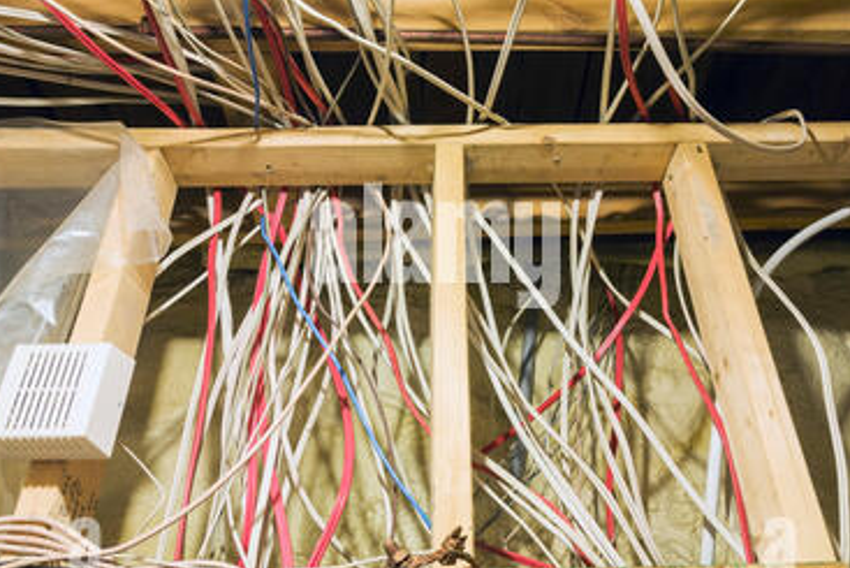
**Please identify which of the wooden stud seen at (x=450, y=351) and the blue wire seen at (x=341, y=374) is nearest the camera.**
wooden stud

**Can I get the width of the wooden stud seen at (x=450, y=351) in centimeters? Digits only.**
3.6

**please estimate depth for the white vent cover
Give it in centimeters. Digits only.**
72.4

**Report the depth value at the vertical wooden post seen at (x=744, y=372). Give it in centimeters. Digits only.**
79.6

